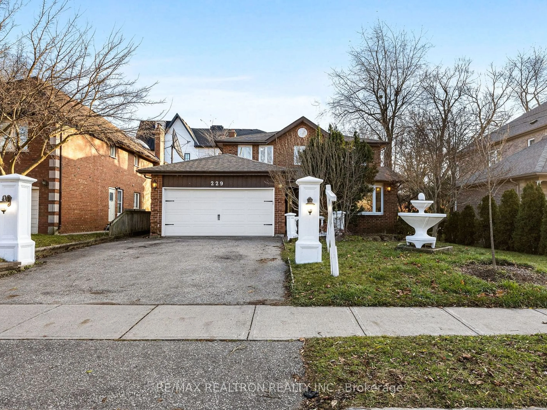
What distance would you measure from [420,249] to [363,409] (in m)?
6.73

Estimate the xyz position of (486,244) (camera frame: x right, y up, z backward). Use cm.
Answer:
(817, -151, -1167)

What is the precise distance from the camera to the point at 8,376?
2.70 m

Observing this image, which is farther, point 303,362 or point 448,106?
point 448,106

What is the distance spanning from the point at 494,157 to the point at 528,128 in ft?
34.4

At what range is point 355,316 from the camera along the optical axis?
13.3ft

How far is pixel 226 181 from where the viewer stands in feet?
43.1

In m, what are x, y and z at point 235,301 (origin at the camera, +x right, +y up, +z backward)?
(-0.58, -1.49, -4.80)

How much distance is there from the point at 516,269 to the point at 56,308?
8.05 m

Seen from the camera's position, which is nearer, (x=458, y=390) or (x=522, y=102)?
(x=458, y=390)

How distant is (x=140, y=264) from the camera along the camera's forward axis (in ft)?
24.4

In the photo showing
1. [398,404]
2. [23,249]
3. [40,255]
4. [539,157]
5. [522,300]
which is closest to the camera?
[398,404]

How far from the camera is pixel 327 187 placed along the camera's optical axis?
22.1ft

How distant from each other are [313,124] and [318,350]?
1476cm

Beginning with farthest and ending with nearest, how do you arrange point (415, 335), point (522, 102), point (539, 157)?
point (522, 102) > point (539, 157) > point (415, 335)

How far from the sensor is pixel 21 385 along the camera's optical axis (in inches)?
102

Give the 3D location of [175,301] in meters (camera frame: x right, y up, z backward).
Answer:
(-1.53, -1.49, -4.85)

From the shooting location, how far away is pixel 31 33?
29.4 feet

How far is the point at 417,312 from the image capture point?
421 cm

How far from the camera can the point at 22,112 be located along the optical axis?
8921mm

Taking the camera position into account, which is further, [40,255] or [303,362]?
[40,255]

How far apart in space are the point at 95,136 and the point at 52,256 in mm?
4764

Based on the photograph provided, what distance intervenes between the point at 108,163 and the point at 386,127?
17.2 meters
